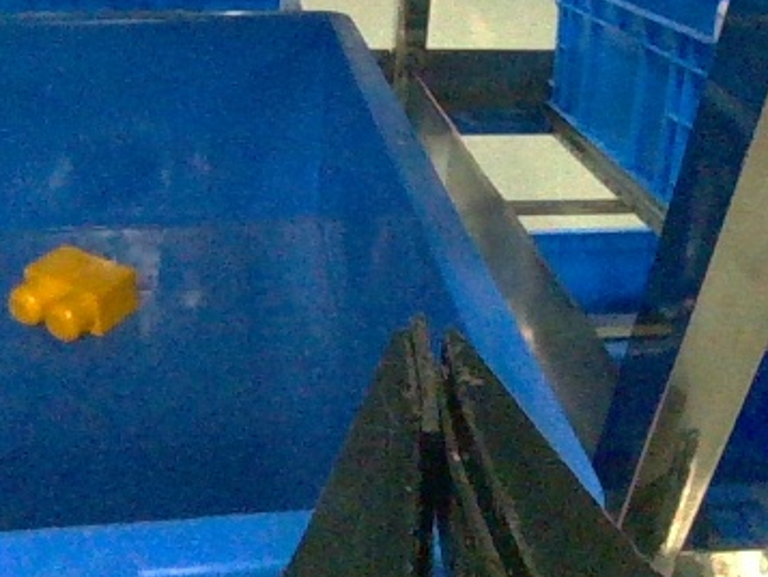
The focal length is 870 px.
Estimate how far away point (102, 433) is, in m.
0.471
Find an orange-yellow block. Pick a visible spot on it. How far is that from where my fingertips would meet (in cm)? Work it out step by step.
Where the fingertips would meet: pixel (424, 365), depth ≈ 10.0 cm
Orange-yellow block: pixel (78, 291), depth ≈ 54.1 cm
Ahead = object depth - fingertip depth = 54.1 - 10.0 = 44.1 cm
Right of the fingertips ≈ -17.9 cm
Down from the fingertips ≈ 5.4 cm
Straight-line distance = √(ahead² + right² + down²) = √(44.1² + (-17.9)² + 5.4²) = 47.9 cm
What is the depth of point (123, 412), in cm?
48.7
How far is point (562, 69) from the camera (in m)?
1.064
